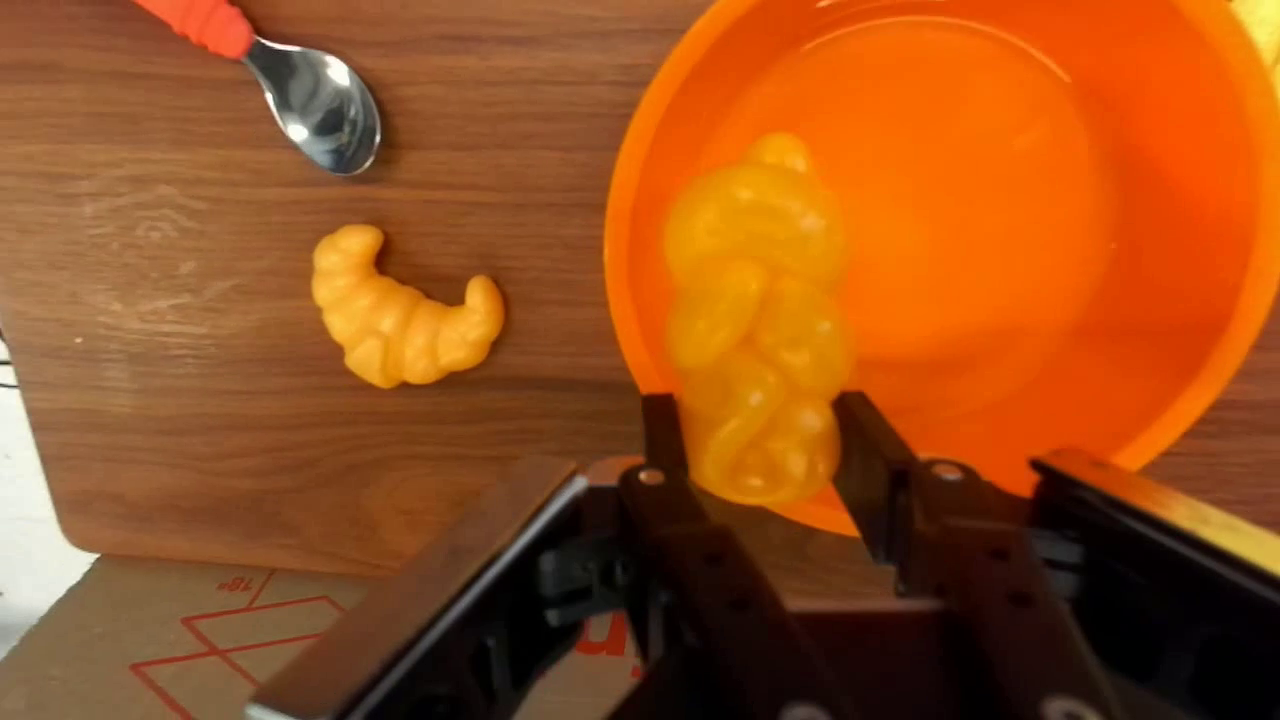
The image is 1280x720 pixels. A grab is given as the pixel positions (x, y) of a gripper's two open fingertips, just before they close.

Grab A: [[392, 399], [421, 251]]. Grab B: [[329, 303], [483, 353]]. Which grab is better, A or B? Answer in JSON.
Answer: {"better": "A", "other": "too_narrow"}

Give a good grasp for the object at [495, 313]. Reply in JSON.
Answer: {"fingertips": [[382, 393], [422, 256]]}

